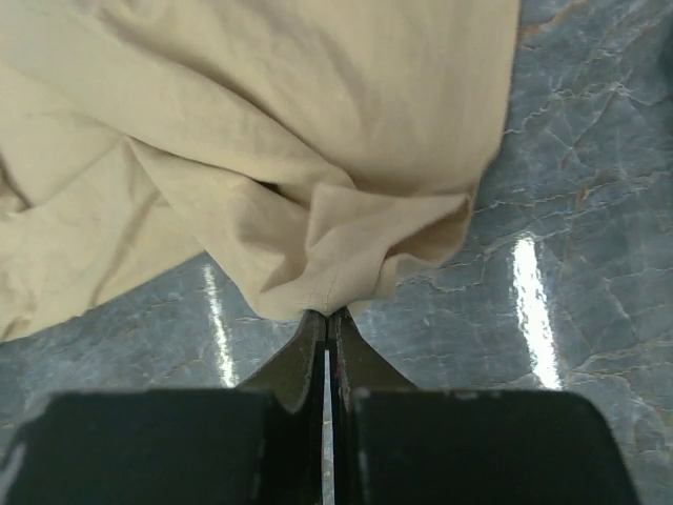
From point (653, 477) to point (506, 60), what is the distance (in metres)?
0.227

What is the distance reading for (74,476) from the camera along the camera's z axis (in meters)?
0.029

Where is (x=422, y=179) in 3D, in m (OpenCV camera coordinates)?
(0.049, -0.041, 0.229)

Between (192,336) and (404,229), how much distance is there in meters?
0.188

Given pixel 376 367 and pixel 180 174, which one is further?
pixel 180 174

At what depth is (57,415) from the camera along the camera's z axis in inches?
1.27

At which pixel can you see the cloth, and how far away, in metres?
(317,179), 0.232 metres

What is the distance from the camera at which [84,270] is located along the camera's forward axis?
0.320 meters

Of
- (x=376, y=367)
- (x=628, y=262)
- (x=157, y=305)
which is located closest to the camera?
(x=376, y=367)

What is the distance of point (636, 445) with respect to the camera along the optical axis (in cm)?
21.0

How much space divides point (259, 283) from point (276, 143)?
8.2 centimetres

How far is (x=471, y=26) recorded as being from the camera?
21.3 cm

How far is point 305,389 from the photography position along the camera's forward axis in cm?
7.4

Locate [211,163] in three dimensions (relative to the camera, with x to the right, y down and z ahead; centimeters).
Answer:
(-7.5, -5.5, 25.0)

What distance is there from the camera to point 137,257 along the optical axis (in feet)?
0.997

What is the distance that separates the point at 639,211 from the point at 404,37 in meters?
0.150

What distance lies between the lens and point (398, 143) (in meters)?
0.228

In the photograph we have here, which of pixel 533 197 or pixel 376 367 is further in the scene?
pixel 533 197
